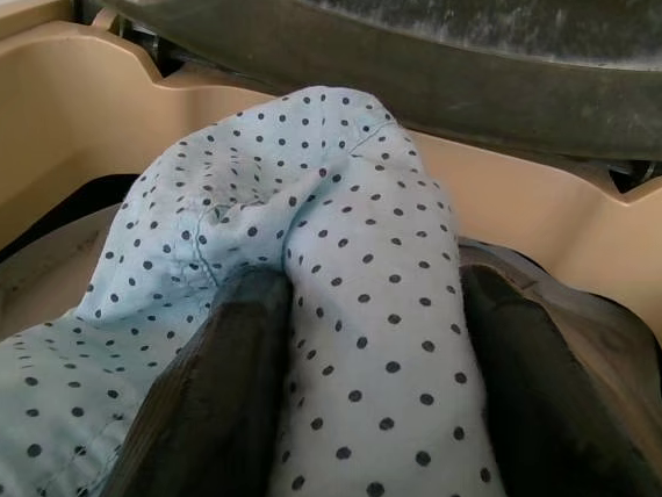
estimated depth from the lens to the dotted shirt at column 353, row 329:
6.9cm
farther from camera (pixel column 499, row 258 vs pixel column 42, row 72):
pixel column 499, row 258
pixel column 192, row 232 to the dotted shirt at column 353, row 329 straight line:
3.9cm
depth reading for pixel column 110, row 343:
9.6cm
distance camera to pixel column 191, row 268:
9.2cm
